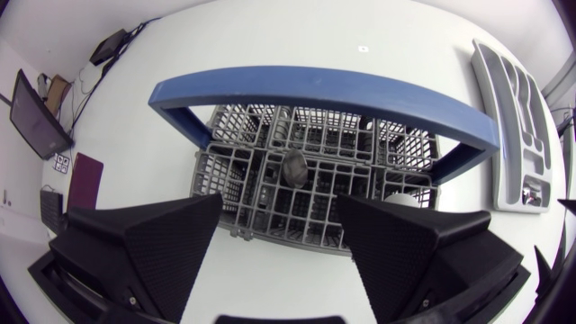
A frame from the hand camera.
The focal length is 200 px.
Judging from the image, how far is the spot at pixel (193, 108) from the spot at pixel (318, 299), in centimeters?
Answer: Around 38.8 centimeters.
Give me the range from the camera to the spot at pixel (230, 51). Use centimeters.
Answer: Around 40.2 centimeters.
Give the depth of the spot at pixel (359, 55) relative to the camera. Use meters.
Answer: Around 0.337 meters.
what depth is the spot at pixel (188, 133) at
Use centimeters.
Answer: Around 15.6 centimeters.
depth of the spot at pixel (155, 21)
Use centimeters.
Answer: Around 59.1 centimeters.
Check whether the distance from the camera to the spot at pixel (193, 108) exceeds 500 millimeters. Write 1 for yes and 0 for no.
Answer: 0
